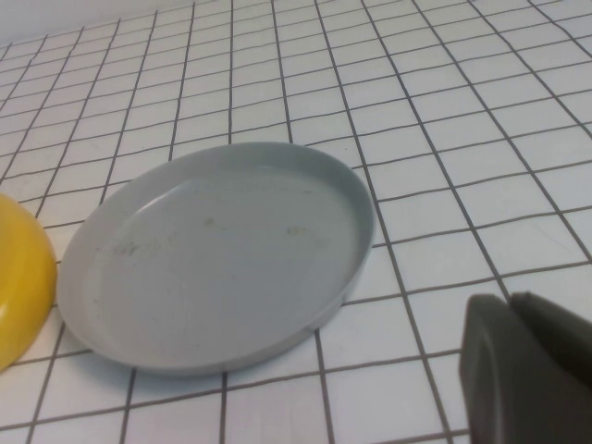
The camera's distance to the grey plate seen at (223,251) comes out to 346 mm.
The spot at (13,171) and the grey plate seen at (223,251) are 243 mm apart.
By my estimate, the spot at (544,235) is 309 mm from the camera.
